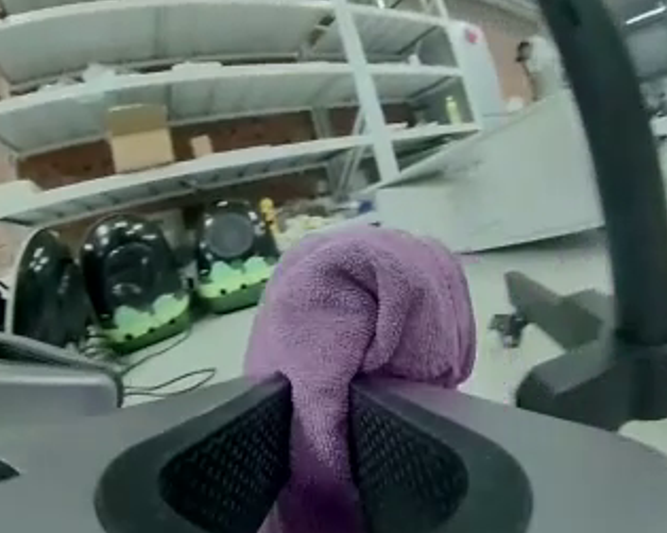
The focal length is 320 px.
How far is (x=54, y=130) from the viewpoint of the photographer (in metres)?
1.213

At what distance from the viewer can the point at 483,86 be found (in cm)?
219.4

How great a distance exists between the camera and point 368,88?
1.621 metres

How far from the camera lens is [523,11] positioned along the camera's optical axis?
3606mm

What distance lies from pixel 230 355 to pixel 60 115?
1.383m

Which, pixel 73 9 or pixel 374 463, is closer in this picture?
pixel 374 463

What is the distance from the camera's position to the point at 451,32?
6.582ft

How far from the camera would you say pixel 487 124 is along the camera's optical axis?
219.9 cm

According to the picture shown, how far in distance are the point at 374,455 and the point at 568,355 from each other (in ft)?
0.625

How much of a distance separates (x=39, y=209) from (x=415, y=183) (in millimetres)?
1580

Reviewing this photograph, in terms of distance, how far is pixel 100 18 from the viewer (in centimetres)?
100.9

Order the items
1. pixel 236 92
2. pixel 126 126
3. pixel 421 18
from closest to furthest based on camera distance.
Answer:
pixel 126 126 < pixel 236 92 < pixel 421 18

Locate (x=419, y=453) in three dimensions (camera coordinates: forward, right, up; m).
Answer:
(0.074, 0.021, -0.046)

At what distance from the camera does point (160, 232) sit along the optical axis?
94.2 centimetres

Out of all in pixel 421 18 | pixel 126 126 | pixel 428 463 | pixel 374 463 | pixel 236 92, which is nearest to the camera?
pixel 428 463

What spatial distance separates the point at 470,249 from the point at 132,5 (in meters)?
1.794

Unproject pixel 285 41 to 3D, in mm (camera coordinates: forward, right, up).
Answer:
(1814, -322, 1505)

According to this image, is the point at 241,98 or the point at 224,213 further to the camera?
the point at 241,98

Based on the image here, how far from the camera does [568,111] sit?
642 millimetres

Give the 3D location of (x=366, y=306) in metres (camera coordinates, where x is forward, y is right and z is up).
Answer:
(0.105, 0.011, -0.013)

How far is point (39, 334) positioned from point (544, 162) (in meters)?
1.298

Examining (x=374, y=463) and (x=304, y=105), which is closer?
(x=374, y=463)

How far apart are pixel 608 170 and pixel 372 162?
2344mm
